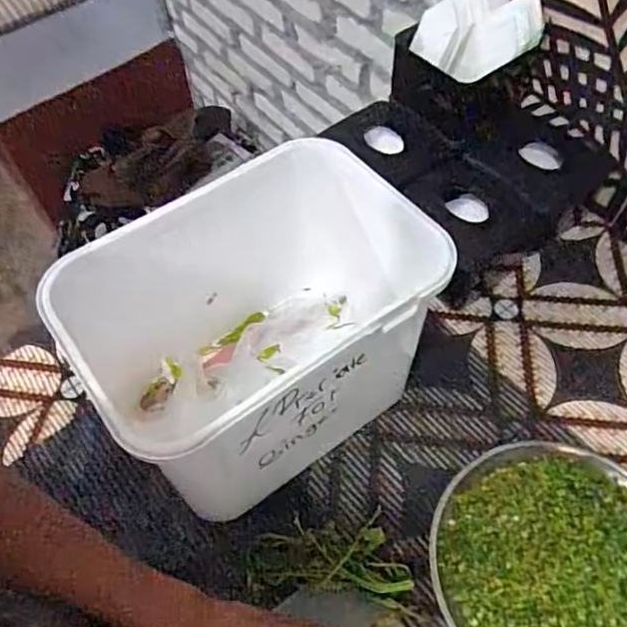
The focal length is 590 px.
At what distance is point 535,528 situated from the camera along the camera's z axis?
1.586 feet

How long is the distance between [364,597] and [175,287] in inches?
12.18

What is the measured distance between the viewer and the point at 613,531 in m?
0.475

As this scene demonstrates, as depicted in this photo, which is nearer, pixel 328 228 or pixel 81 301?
pixel 81 301

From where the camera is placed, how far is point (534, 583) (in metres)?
0.456

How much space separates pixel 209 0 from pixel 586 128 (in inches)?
39.71

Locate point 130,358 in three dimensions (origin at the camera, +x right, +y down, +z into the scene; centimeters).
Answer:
(-16.6, 4.0, 53.5)

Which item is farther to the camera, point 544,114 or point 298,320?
point 544,114

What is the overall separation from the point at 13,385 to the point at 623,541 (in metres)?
0.590

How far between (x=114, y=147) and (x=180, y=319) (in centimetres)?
122.5

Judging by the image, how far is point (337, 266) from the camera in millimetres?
626

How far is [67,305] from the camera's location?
1.507 ft

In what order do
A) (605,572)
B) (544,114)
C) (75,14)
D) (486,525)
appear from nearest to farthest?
(605,572), (486,525), (544,114), (75,14)

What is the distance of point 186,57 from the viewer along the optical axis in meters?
1.556

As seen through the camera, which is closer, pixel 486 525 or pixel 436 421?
pixel 486 525

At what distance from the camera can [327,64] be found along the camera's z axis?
1.122m

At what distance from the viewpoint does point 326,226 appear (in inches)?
23.00

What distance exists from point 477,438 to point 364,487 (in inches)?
4.76

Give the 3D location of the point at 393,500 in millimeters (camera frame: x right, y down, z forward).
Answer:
(72, 169, 536)

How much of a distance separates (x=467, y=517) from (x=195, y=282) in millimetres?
319

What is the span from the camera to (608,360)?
0.614m

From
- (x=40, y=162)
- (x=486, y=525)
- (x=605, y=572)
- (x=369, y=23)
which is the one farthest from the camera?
(x=40, y=162)

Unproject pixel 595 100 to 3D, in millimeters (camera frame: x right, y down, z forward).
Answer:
(305, -230, 643)
